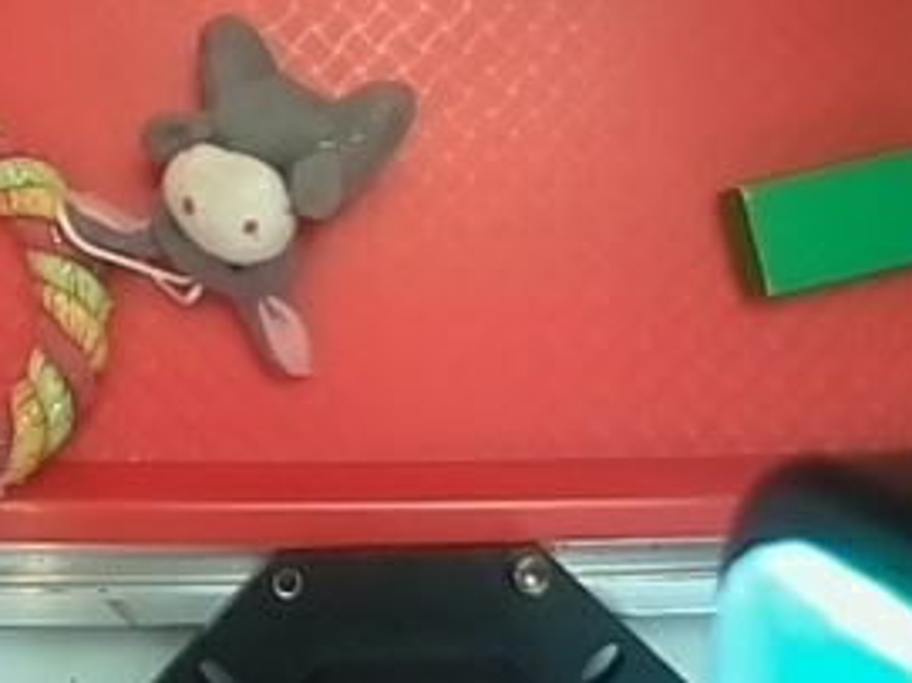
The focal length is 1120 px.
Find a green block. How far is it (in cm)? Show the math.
Location: (873, 213)
Endpoints: (839, 167), (863, 275)
Size in pixels = sqrt((863 - 839)^2 + (275 - 167)^2) = 111 px
Actual size: about 3.0 cm
Distance from the camera = focal length * actual size / size in pixels = 1120 * 3.0 / 111 = 30.3 cm
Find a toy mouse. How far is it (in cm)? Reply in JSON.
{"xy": [250, 153], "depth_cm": 29.0}
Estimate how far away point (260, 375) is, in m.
0.298
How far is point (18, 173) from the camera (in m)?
0.298
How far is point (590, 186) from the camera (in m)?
0.308
